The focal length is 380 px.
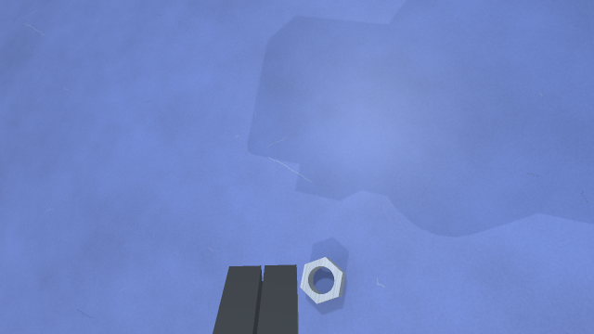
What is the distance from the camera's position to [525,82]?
16.2 centimetres

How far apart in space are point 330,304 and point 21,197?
0.191m

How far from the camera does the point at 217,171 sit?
0.627 feet

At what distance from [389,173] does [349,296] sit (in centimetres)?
5.5

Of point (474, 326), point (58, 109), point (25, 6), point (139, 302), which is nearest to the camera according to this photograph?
point (474, 326)

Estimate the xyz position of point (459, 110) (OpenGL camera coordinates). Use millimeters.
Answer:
(71, 24, -166)

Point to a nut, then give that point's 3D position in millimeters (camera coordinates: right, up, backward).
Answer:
(309, 283), at (5, -48, -156)

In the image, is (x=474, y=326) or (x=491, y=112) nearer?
(x=474, y=326)

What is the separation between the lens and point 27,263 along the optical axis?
20.8 centimetres

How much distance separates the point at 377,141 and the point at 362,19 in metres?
0.066

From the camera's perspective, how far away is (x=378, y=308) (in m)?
0.153

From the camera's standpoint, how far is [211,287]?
0.175m

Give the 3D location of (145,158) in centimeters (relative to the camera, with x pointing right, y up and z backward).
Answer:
(-8.2, 0.5, -20.6)

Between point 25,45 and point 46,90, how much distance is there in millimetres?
47

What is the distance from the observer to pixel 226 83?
0.673ft

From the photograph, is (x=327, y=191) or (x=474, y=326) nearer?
(x=474, y=326)

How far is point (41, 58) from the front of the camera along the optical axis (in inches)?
9.96

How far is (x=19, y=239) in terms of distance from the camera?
0.214 meters
